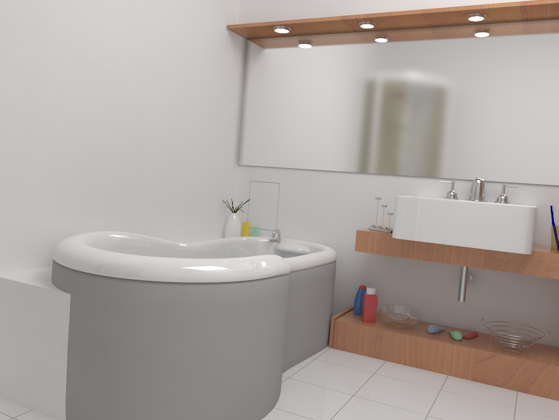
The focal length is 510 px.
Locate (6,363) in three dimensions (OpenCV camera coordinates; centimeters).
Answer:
(-110, 62, 205)

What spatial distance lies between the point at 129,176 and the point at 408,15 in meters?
1.77

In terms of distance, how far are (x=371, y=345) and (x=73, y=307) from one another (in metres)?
1.69

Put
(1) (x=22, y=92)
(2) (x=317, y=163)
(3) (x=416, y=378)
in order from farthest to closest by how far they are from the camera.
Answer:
(2) (x=317, y=163) > (3) (x=416, y=378) > (1) (x=22, y=92)

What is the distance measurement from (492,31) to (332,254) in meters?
1.55

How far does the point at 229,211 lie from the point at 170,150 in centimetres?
78

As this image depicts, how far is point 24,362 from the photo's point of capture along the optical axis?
200cm

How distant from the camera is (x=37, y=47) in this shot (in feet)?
7.11

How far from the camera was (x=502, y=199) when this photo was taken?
9.23 ft

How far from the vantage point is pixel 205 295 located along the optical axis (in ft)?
5.97

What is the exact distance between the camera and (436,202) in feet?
8.34

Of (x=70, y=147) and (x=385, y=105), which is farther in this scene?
(x=385, y=105)

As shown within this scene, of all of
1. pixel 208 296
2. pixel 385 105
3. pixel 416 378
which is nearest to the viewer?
pixel 208 296

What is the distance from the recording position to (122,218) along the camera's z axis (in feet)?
8.88

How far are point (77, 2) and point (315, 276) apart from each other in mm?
1771

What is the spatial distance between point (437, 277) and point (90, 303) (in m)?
2.05

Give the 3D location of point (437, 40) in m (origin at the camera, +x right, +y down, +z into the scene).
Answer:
(0.94, -1.00, 3.04)

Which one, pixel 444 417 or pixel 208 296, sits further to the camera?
pixel 444 417

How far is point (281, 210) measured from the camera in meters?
3.54

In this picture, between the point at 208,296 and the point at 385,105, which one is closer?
the point at 208,296

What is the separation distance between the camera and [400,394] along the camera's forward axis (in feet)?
7.94

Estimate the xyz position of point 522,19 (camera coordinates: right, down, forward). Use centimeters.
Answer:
(132, -104, 280)

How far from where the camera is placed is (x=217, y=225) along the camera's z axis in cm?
352
